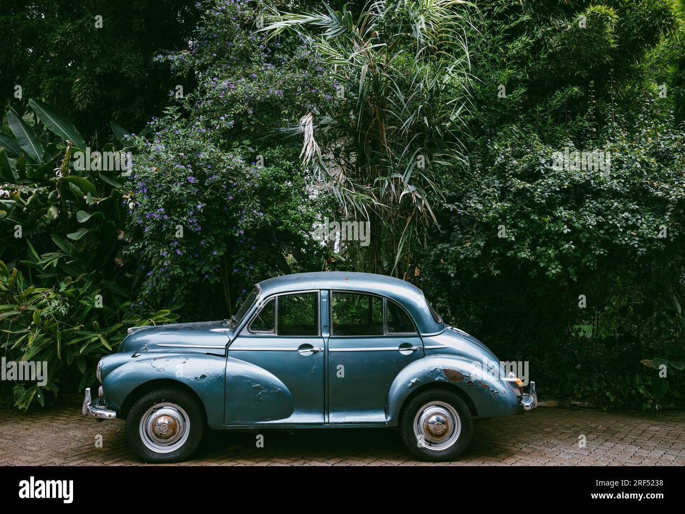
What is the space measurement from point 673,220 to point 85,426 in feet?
22.3

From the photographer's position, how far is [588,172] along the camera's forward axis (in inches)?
248

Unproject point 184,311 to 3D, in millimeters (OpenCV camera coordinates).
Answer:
(-2085, 720, 7155)

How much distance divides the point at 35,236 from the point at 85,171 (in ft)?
3.58

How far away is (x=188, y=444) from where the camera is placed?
4.70 meters

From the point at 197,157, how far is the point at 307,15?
2947 millimetres

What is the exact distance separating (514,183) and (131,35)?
622cm

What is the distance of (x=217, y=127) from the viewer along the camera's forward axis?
22.7ft

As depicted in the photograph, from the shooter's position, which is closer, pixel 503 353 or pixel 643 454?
pixel 643 454

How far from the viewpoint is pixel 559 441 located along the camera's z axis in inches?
217

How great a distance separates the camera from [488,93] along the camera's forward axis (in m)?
7.39

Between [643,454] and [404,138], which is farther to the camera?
[404,138]

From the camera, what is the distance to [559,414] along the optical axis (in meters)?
6.55

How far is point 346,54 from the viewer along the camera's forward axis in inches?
289

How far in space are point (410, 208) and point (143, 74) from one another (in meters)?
4.88

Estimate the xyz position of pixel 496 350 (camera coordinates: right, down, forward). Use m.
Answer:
(2.03, 1.24, 7.19)

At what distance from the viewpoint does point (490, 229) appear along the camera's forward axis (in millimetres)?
6305

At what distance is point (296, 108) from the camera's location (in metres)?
7.29

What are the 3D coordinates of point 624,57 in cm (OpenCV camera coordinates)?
(406, -287, 783)

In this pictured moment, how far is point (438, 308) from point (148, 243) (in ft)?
12.3
